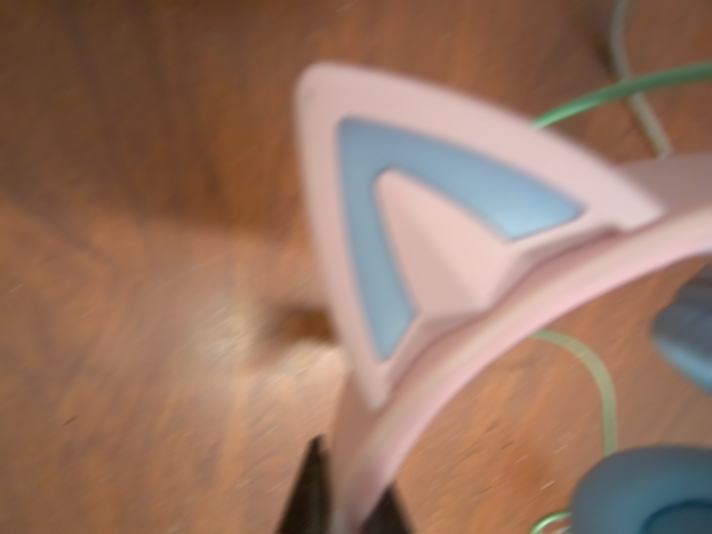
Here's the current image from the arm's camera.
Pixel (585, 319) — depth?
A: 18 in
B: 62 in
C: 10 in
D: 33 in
C
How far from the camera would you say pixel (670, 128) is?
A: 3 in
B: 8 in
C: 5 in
B
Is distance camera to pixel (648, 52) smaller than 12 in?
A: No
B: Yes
B
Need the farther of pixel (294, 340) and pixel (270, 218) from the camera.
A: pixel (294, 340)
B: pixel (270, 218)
A
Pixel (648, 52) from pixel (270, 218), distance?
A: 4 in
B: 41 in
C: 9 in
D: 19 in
C
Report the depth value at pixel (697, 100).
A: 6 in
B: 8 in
B
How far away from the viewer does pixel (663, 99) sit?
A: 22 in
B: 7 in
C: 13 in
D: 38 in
B
